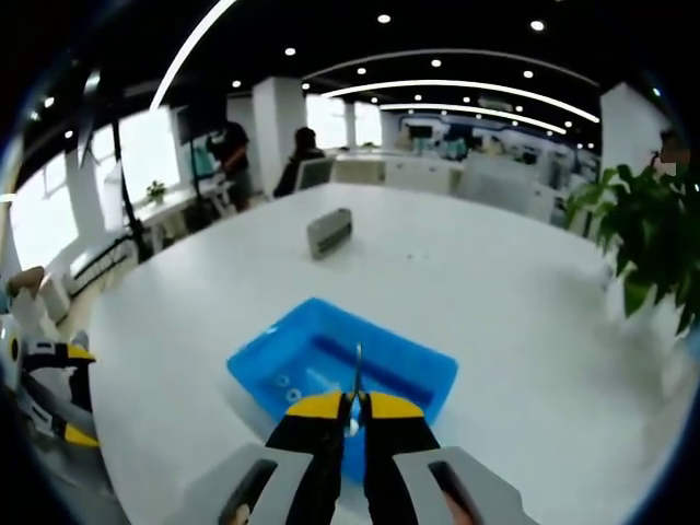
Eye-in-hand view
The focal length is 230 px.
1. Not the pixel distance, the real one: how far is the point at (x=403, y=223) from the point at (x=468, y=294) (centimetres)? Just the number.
30.8
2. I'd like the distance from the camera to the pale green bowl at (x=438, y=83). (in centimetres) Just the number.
can't see any pale green bowl
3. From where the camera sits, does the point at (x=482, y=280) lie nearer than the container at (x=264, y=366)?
no
